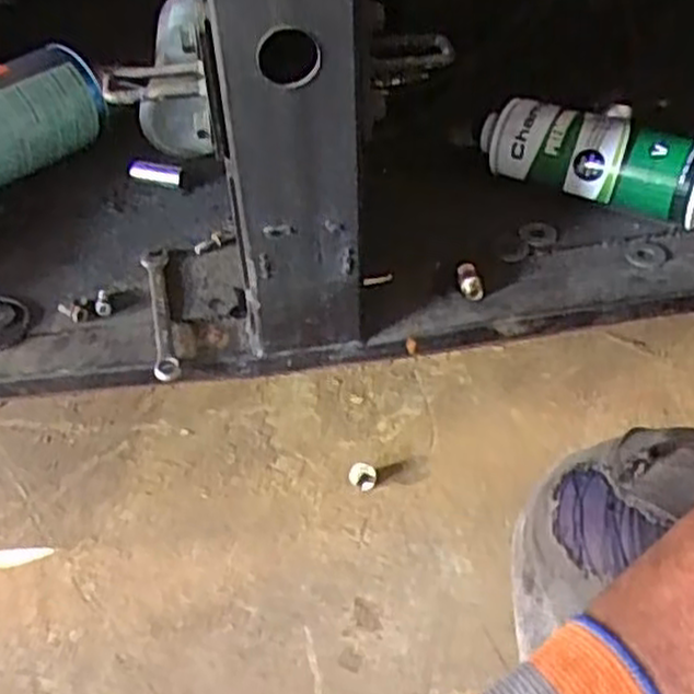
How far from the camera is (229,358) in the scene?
55.6 centimetres

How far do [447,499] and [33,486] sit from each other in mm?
459

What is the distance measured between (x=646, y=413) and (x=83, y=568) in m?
0.664

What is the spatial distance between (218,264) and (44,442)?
19.02 inches

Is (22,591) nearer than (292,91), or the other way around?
(292,91)

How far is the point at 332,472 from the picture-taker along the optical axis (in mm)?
948

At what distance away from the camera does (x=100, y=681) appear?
0.780 metres

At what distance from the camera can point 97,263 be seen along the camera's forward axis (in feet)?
2.042

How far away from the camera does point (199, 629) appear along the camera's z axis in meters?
0.818

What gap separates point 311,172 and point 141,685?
21.85 inches

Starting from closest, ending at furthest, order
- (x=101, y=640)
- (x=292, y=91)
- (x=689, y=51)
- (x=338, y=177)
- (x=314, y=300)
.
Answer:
(x=292, y=91)
(x=338, y=177)
(x=314, y=300)
(x=689, y=51)
(x=101, y=640)

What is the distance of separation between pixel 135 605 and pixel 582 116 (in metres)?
0.614

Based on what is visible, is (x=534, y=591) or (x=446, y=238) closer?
(x=534, y=591)

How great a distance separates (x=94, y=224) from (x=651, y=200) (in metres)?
0.423

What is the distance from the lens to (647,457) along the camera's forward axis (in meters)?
0.390

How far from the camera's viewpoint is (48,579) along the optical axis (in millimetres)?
856

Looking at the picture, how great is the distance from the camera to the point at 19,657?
2.617 feet

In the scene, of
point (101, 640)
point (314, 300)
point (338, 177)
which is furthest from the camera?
point (101, 640)

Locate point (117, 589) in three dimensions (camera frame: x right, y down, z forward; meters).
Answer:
(-0.230, 0.243, 0.845)

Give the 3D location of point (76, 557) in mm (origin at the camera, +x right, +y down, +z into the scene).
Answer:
(-281, 218, 871)

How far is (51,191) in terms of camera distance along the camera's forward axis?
0.661m

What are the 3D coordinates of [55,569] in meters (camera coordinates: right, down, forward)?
(-0.300, 0.228, 0.863)

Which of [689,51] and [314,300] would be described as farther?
[689,51]
